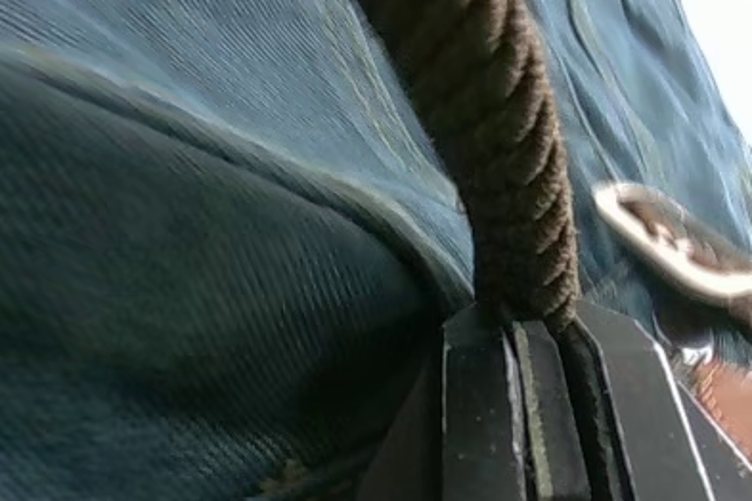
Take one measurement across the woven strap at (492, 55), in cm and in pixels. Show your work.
Actual size ≈ 1.3 cm
Edges: (409, 97), (538, 33)
Apparent size = sqrt((538 - 409)^2 + (97 - 33)^2) = 144 px
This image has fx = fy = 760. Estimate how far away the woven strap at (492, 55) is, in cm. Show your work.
Depth = focal length * actual size / apparent size = 760 * 1.3 / 144 = 6.9 cm
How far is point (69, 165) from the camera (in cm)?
7.2
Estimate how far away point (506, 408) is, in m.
0.067
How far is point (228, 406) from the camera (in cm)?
8.0
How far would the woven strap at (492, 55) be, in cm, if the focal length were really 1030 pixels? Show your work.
Depth = focal length * actual size / apparent size = 1030 * 1.3 / 144 = 9.3 cm
